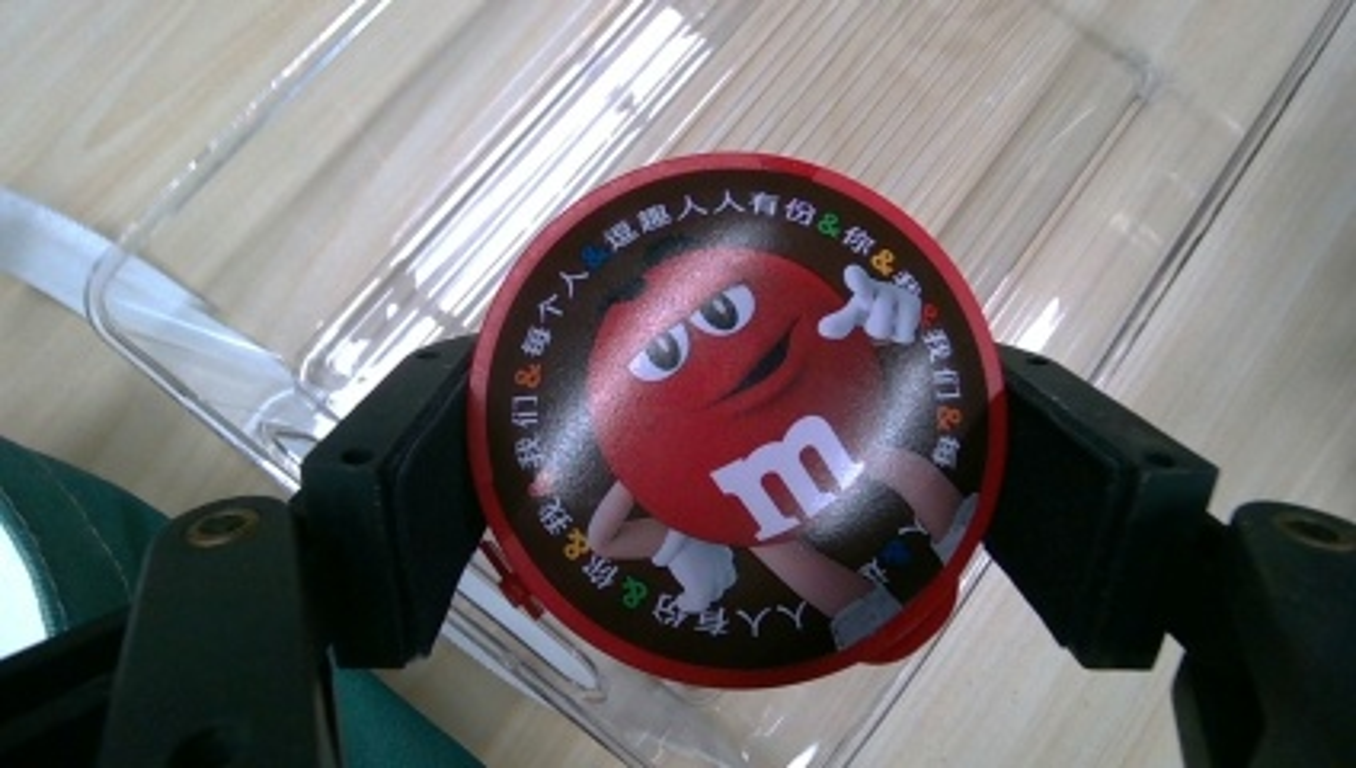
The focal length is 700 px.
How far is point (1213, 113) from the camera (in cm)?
23.4
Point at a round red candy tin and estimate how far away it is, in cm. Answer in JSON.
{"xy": [737, 382], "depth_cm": 8.2}
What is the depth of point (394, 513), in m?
0.070
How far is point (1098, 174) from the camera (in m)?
0.228
